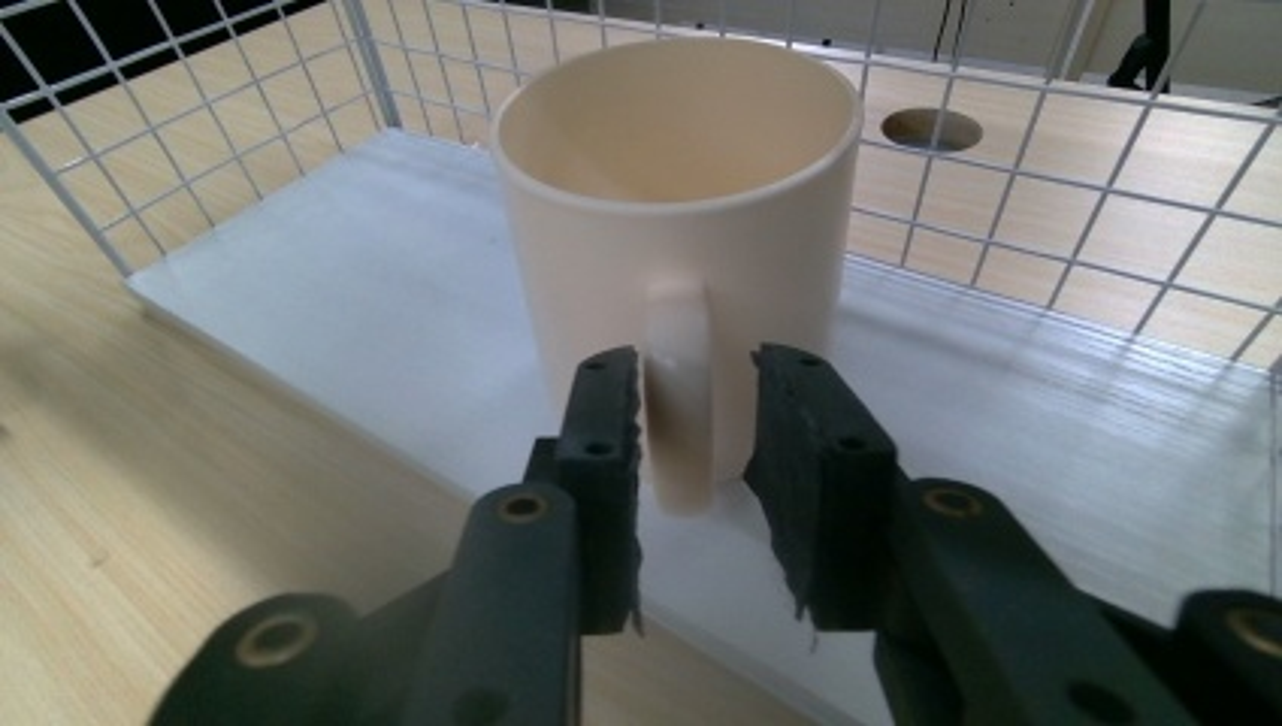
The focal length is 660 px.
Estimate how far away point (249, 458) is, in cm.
22.4
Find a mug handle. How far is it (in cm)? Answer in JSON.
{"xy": [678, 322], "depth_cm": 10.3}
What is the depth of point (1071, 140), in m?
0.33
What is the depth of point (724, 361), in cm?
14.0
